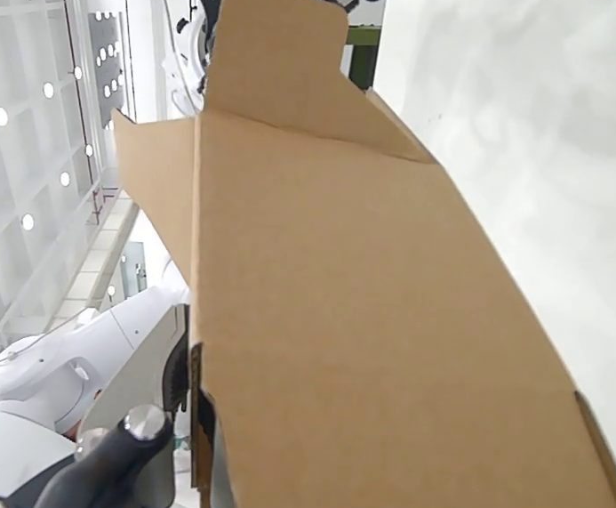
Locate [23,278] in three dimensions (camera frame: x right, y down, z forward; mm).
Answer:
(-4093, 292, 5355)

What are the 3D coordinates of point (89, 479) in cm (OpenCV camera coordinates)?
(-3.7, 3.8, 6.2)

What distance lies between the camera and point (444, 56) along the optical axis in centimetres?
45.0

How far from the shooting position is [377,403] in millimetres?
77

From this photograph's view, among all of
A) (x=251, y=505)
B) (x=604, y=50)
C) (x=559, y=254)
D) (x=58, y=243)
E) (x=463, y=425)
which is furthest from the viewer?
(x=58, y=243)

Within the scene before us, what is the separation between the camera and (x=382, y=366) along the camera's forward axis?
0.273ft

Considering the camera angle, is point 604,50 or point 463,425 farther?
point 604,50

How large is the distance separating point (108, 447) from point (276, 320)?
1.58 inches

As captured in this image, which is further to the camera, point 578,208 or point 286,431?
point 578,208

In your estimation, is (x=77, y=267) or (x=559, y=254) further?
(x=77, y=267)

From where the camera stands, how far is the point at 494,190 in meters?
0.374

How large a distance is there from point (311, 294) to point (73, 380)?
55.3cm

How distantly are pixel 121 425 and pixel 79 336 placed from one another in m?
0.528

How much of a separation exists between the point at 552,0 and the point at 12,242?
6.511 meters

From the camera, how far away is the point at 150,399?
8.4 cm

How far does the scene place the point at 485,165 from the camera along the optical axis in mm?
387

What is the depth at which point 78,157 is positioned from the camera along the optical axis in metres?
6.822

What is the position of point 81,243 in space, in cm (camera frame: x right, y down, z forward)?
(-378.8, -23.2, 650.0)

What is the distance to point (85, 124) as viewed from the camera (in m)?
6.840

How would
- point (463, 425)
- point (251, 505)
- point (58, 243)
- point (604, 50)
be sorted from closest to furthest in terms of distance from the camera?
point (251, 505)
point (463, 425)
point (604, 50)
point (58, 243)

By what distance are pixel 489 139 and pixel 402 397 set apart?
1.144 feet

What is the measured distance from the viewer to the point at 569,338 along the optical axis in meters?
0.295

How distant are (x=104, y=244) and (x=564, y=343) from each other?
7.203m
